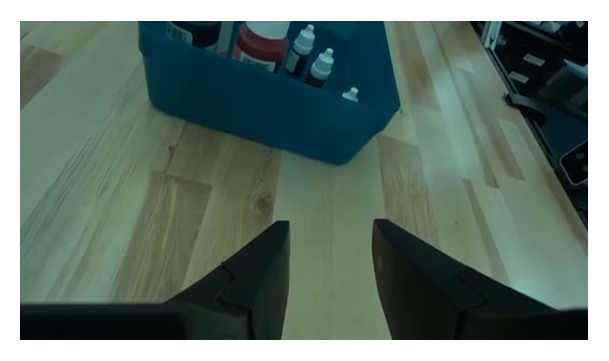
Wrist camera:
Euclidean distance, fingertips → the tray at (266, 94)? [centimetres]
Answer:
Estimated at 16.2 cm.
